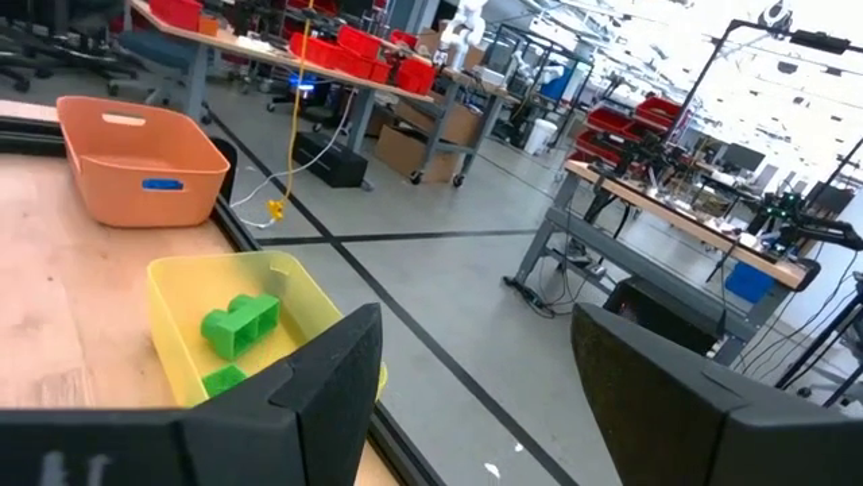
Which way should I slide the crop box to centre the yellow bin at (193, 282), right or left?
A: left
B: right
Answer: A
If the yellow bin at (193, 282) gets towed away from the middle of the image, which side goes first, left or right?
A: left
B: right
Answer: A
